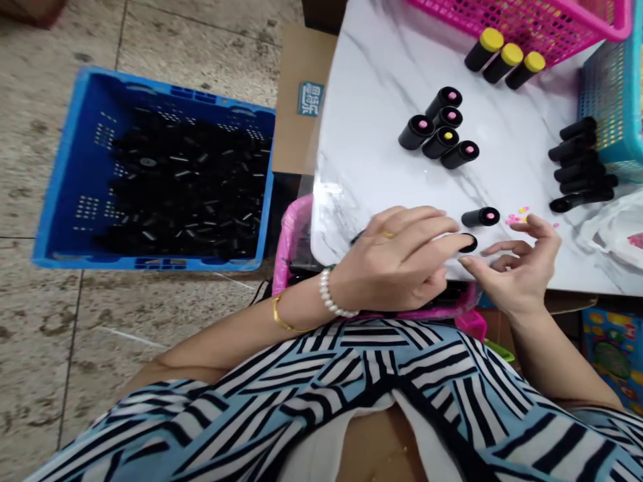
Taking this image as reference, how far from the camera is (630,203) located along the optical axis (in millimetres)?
184

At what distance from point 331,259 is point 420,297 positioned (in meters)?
0.112

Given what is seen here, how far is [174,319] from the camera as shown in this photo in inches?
41.04

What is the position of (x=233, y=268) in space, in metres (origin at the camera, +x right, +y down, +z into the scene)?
(-0.208, 0.093, 0.680)

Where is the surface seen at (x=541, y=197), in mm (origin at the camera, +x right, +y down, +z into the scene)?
(337, -93, 248)

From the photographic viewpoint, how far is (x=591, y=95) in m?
0.226

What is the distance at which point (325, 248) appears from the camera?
0.253 metres

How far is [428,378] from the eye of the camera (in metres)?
0.174

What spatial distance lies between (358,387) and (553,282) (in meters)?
0.363

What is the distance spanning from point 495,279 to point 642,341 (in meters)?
0.908

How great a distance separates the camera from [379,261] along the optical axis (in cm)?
16.0

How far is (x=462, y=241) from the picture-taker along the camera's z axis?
138mm

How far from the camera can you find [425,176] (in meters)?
0.247

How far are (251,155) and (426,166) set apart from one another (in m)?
0.680

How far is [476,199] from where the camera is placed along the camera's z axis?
248 mm

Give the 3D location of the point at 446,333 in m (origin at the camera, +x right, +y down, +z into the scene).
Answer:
(0.141, 0.146, 0.225)
